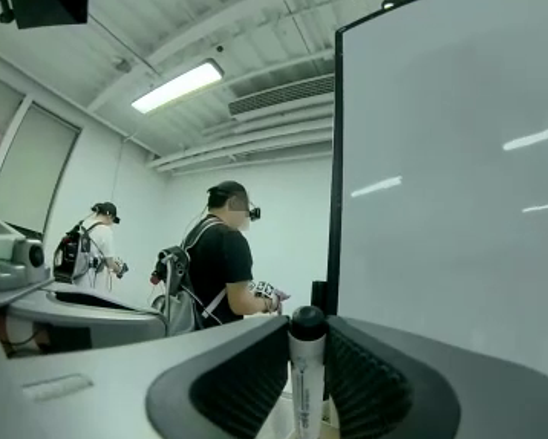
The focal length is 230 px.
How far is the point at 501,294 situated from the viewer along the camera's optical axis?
17.1 centimetres

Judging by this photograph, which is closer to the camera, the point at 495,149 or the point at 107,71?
the point at 495,149

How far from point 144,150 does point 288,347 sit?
436.9cm

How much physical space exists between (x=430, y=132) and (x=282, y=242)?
8.146 ft

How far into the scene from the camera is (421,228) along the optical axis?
0.25m

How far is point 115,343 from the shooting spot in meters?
0.12

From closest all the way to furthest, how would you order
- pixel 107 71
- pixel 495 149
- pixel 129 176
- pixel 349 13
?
pixel 495 149
pixel 349 13
pixel 107 71
pixel 129 176

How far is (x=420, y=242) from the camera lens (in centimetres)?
24.8

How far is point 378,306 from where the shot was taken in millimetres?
267

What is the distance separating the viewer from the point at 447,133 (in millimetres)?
244

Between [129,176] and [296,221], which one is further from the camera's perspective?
[129,176]

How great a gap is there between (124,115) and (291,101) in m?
2.48

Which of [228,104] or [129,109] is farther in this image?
[129,109]

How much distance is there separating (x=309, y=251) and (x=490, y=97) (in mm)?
2370

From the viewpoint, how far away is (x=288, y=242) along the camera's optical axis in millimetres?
2668

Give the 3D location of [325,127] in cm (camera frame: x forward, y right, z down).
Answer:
(213.2, 49.4, -91.0)

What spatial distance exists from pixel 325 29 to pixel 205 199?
2736 mm

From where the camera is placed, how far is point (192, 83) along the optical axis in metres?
1.86

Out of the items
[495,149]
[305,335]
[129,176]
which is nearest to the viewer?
[305,335]

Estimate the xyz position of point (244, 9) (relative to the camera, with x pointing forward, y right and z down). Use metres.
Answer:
(1.230, -0.250, -1.408)

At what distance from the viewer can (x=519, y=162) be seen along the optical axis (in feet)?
0.57

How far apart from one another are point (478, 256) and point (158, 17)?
247.0 centimetres

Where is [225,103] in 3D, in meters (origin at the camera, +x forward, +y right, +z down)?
(2.515, -0.590, -1.345)
